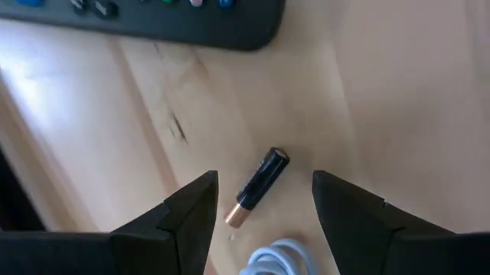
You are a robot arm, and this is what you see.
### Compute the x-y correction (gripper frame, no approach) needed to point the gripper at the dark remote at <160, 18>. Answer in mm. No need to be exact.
left by 44 millimeters, up by 67 millimeters

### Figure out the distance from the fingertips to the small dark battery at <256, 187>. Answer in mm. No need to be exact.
~8 millimeters

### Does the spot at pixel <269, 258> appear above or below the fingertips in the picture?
below

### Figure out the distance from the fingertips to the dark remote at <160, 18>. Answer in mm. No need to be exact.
~81 millimeters

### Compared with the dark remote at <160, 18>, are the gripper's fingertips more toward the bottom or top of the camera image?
bottom

